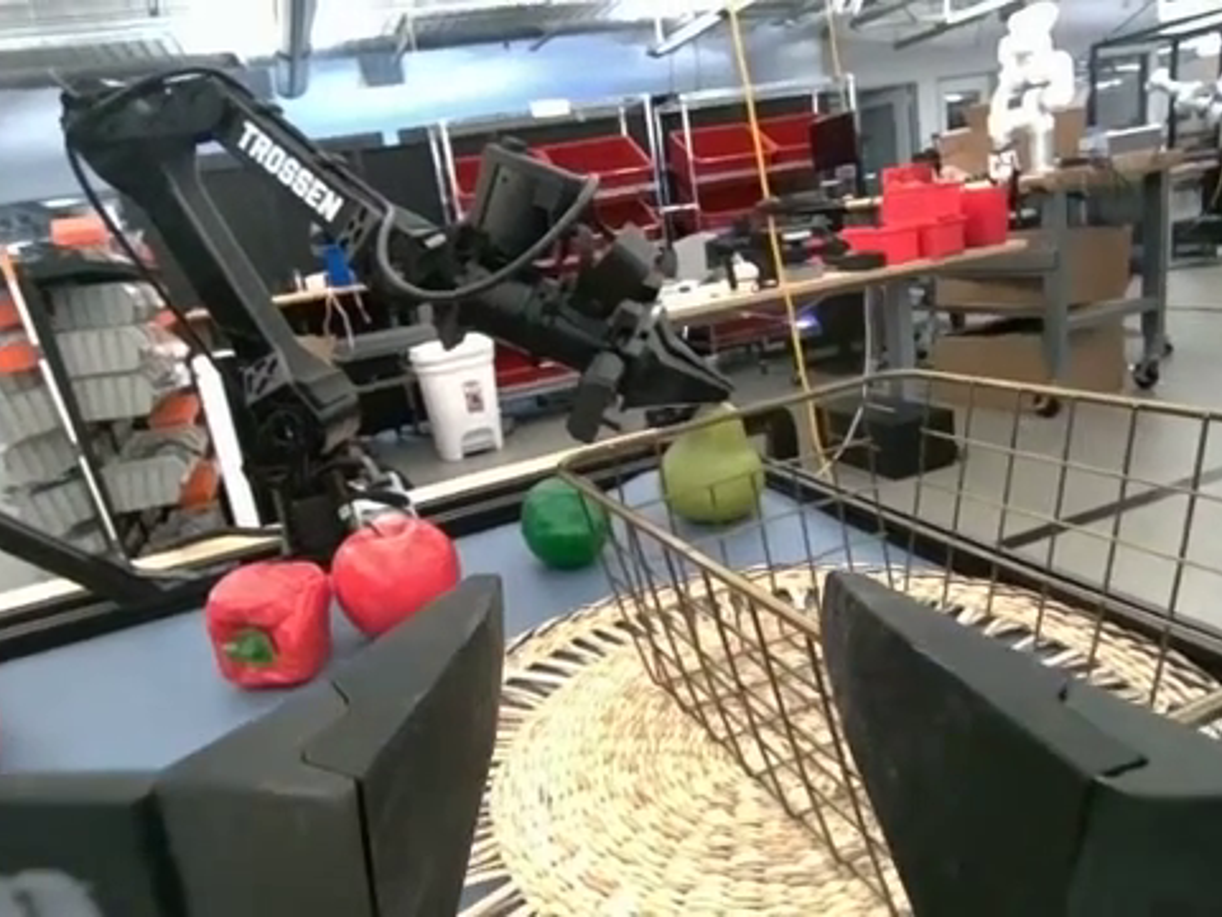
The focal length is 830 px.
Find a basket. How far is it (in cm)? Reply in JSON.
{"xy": [930, 548], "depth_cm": 51.5}
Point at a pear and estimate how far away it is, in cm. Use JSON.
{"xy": [711, 459], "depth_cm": 59.9}
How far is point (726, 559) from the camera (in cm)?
56.2
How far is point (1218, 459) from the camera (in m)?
2.656
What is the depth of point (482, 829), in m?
0.337
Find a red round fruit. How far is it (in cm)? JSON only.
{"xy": [393, 569], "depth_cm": 49.6}
